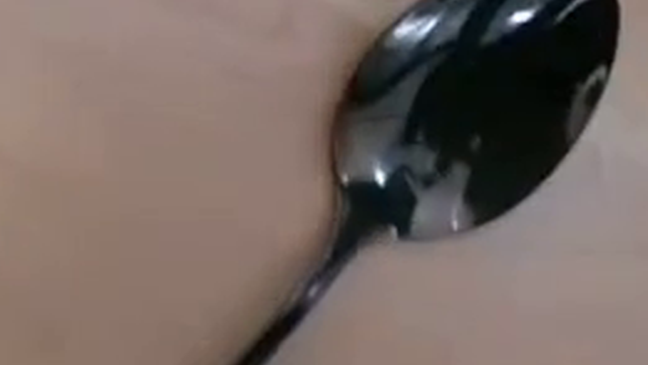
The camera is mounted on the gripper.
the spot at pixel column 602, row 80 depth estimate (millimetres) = 170
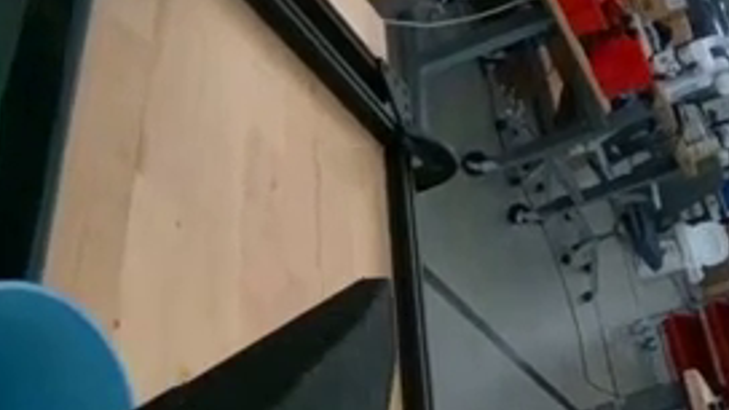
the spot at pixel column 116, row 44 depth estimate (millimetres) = 514
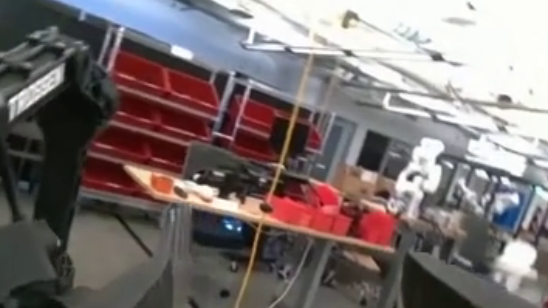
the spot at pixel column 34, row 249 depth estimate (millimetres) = 231
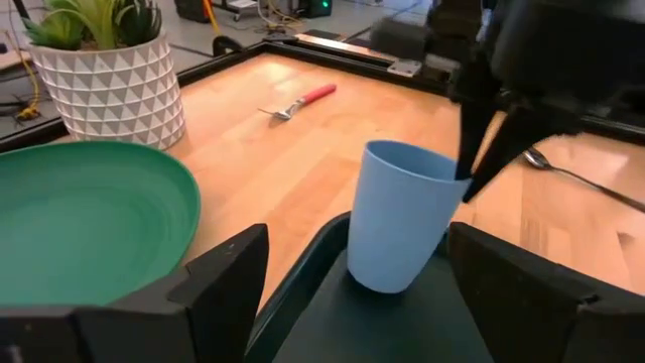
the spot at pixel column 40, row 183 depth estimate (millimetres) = 316
